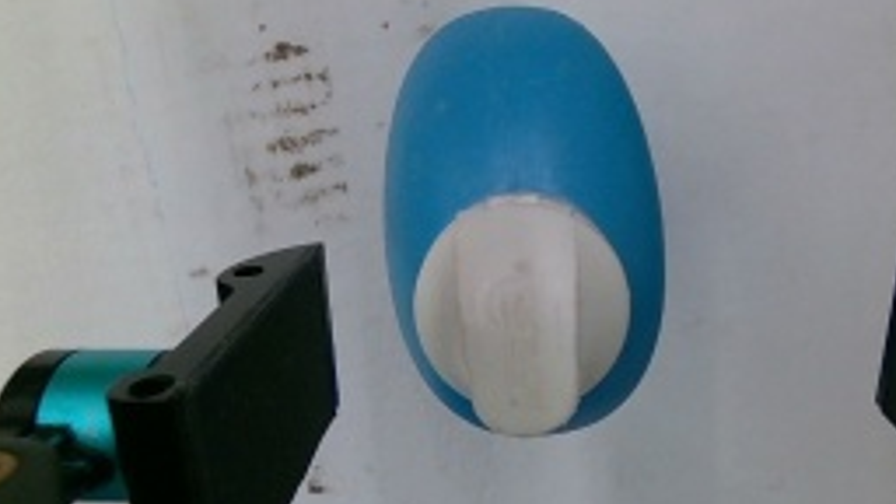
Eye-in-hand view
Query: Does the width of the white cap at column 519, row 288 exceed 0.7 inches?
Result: Yes
